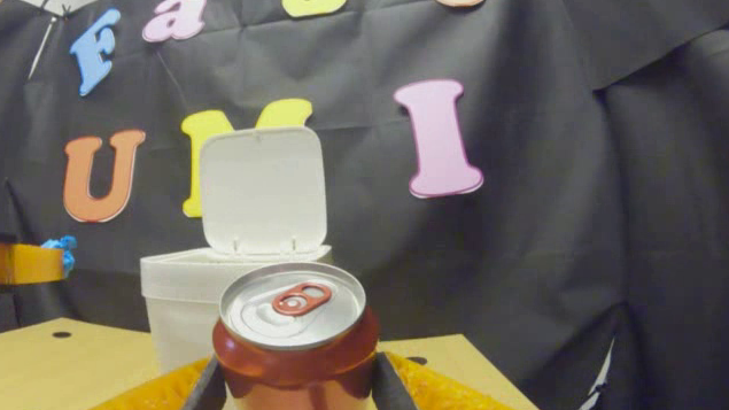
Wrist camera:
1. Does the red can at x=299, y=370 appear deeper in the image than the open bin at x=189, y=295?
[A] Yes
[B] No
B
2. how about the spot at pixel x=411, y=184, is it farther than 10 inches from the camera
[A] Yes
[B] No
A
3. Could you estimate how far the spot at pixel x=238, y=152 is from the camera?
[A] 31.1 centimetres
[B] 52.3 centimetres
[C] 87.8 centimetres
B
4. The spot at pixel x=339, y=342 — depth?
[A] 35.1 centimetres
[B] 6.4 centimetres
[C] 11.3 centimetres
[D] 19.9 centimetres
C
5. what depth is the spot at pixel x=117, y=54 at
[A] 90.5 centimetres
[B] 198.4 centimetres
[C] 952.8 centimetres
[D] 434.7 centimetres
A
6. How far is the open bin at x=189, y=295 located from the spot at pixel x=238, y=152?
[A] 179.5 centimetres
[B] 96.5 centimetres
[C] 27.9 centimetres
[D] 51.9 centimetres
C
